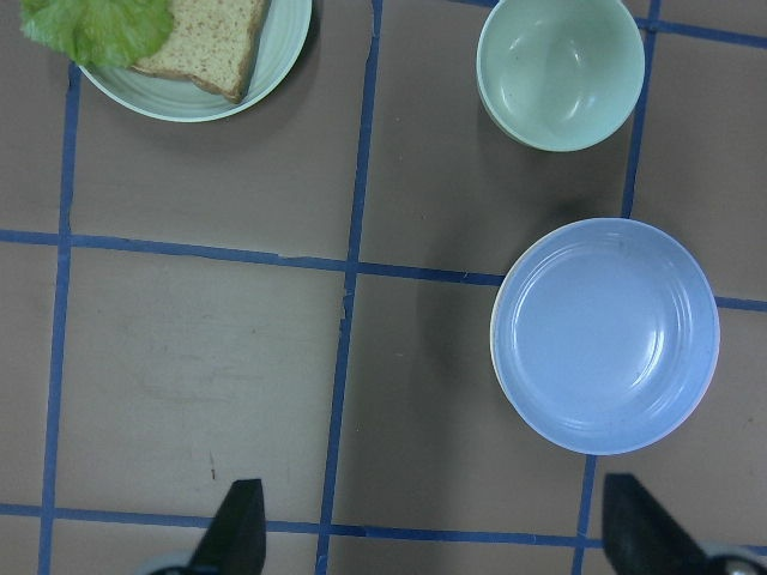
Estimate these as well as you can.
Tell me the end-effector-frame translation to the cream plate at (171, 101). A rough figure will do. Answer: Left: 0.19 m, up: 0.18 m, forward: 0.32 m
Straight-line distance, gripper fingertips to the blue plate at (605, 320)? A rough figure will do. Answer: 0.39 m
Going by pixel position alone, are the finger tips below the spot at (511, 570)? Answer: No
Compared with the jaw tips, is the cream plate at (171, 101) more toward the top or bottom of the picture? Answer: Top
